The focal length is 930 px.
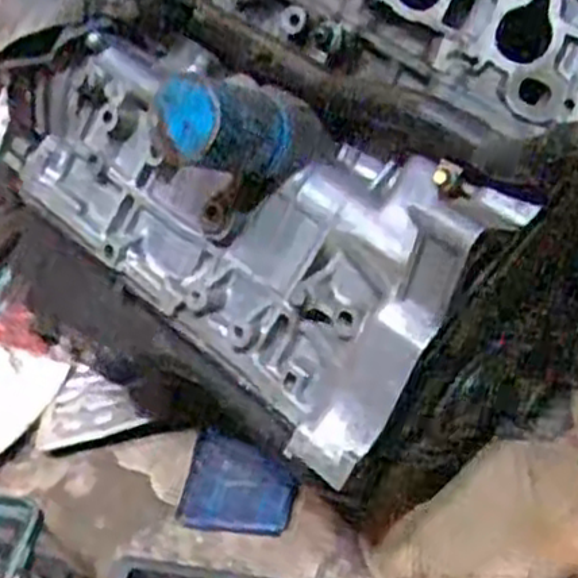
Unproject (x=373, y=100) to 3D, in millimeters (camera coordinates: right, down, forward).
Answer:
(61, -137, 668)

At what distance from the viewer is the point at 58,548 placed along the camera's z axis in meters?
0.86

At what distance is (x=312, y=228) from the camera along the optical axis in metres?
0.70

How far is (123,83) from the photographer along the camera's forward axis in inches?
30.51

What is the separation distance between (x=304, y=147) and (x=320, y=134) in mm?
16

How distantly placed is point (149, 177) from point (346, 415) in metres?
0.27

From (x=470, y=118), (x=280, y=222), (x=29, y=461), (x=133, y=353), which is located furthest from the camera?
(x=29, y=461)

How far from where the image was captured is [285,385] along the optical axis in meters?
0.69

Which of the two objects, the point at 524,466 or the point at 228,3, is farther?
the point at 524,466

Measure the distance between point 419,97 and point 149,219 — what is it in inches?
10.24

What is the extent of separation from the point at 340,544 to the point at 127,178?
15.16 inches

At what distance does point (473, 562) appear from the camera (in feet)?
2.59

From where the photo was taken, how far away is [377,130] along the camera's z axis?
679 mm

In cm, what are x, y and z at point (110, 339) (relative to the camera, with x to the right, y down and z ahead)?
(-15.5, 4.3, 82.7)

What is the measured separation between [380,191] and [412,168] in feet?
0.13

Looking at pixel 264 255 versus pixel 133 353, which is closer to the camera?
pixel 264 255

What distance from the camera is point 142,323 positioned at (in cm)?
79.6

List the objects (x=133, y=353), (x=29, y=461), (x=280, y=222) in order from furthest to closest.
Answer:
(x=29, y=461) → (x=133, y=353) → (x=280, y=222)

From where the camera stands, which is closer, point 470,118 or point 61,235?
point 470,118

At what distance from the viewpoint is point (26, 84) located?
2.706 ft

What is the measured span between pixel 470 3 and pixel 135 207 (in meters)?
0.32

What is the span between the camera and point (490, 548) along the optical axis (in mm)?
796

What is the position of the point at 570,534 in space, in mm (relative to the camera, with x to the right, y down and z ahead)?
(245, 213, 806)
